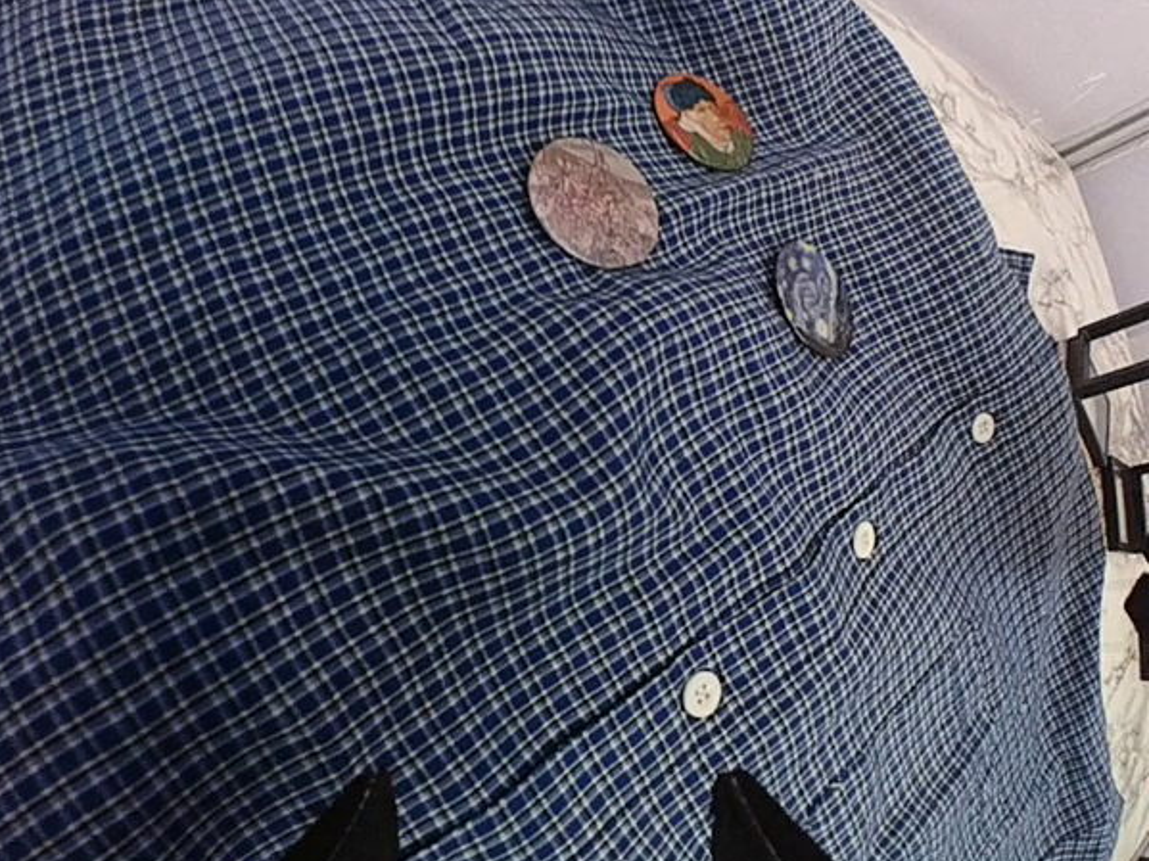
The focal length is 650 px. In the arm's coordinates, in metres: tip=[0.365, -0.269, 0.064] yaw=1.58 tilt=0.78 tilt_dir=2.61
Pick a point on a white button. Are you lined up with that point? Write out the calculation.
White button: pixel (703, 691)
Spot straight below the gripper: (461, 750)
Offset right in the image ≈ 0.067 m
Offset up in the image ≈ 0.008 m
Image right, in the arm's axes = (cos(yaw), sin(yaw)) = (cos(1.58), sin(1.58)) = (-0.009, 1.000)
Image up, in the arm's axes = (-sin(yaw), cos(yaw)) = (-1.000, -0.009)
Move = offset right × image right + offset up × image up = 0.067 × (-0.009, 1.000) + 0.008 × (-1.000, -0.009) = (-0.009, 0.067) m
Goal = tip + move = (0.365, -0.269) + (-0.009, 0.067) = (0.356, -0.202) m
Length of the move = √((-0.009)² + 0.067²) = 0.068 m
Lined up (within 0.02 m)? 0.068 ≥ 0.02, so no
